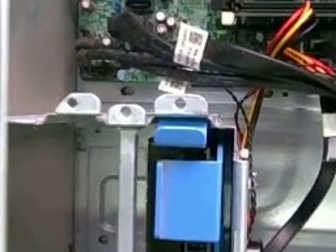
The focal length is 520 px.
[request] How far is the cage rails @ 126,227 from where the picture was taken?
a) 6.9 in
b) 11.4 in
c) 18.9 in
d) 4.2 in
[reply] a
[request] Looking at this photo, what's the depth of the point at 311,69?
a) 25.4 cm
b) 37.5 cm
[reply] a
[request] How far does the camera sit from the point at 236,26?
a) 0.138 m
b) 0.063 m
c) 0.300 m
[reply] c
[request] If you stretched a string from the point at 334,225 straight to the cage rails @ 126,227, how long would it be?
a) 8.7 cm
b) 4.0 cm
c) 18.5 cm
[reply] c
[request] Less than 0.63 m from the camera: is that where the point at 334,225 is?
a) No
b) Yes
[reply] b
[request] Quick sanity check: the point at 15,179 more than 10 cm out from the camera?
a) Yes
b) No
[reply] a
